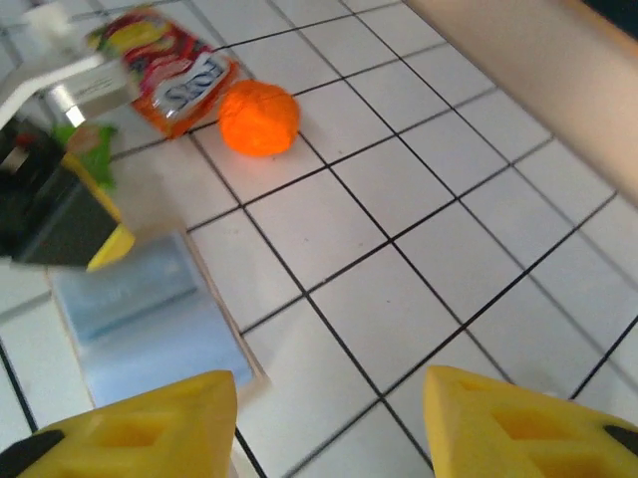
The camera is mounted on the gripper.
- Please report how much more distance separates the camera from the surface at column 265, row 73 than from the surface at column 300, row 190. (Unit: cm)
- about 7.2 cm
- Which one is more distant from the lens: the surface at column 513, row 102 or the surface at column 418, row 344?
- the surface at column 513, row 102
- Which has the larger depth value, the surface at column 118, row 285 or the surface at column 606, row 306?
- the surface at column 606, row 306
- Along the viewing direction, how far away is the surface at column 90, row 389, in cm?
- about 25.8 cm
- Estimate the distance that separates the surface at column 300, row 190 and the surface at column 90, row 389. (Unit: cm)
- about 23.2 cm
